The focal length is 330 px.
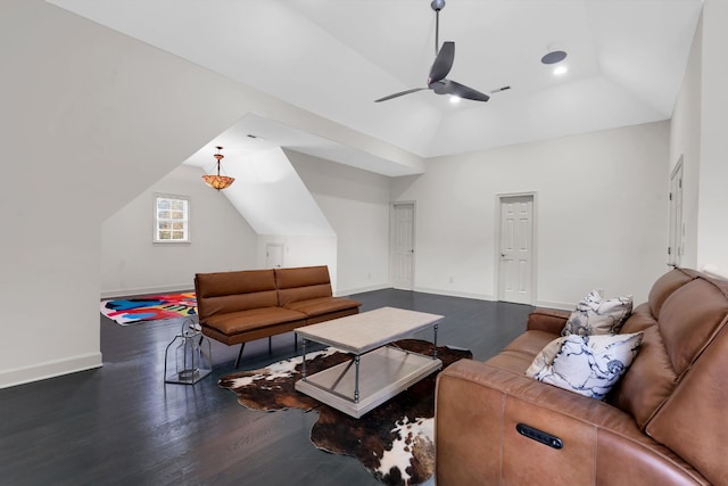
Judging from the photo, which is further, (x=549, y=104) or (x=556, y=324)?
(x=549, y=104)

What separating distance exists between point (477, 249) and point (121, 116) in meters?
5.98

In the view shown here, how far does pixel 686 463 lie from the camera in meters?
0.97

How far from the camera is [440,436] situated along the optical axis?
1.49 m

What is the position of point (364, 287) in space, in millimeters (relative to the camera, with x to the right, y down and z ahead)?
(13, 997, 7434)

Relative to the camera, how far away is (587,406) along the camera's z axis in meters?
1.21

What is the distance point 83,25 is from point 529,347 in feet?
14.6

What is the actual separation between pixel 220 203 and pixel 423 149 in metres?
5.02

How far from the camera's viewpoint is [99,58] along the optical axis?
2.95 m

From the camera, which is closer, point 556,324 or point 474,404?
point 474,404

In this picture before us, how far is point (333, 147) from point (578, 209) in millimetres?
4281

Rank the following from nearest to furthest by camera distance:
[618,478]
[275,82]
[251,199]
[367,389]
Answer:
[618,478] → [367,389] → [275,82] → [251,199]

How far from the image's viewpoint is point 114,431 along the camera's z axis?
2111mm

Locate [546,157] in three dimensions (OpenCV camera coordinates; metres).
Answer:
(3.27, -1.53, 5.93)

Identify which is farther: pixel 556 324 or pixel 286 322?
pixel 286 322

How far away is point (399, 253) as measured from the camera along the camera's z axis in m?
7.97

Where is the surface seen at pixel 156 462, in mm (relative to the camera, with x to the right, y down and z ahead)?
(-1151, 1218, 1834)

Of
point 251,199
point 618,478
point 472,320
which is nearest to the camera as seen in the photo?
point 618,478

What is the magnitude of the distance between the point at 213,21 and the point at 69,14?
1129 mm

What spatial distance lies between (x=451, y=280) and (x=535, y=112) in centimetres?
351

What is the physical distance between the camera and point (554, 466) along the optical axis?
1.18m

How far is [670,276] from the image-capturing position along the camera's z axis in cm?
206

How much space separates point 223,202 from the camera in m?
8.17
